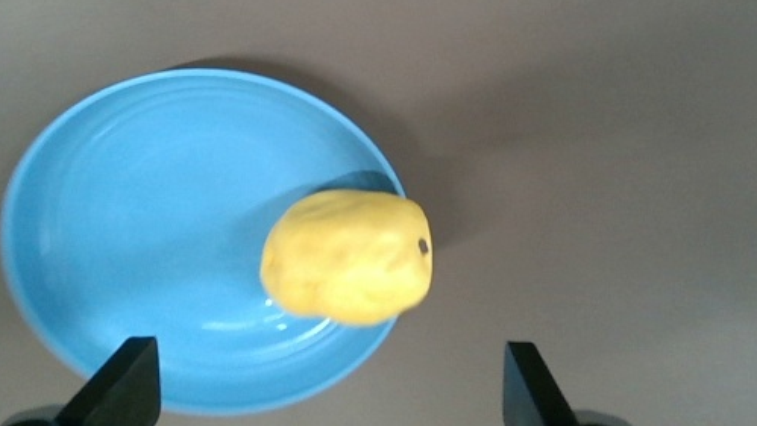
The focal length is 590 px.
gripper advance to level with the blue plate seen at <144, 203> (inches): 5.5
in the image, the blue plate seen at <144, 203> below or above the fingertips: above
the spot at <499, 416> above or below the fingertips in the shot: below
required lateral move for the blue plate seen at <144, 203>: left
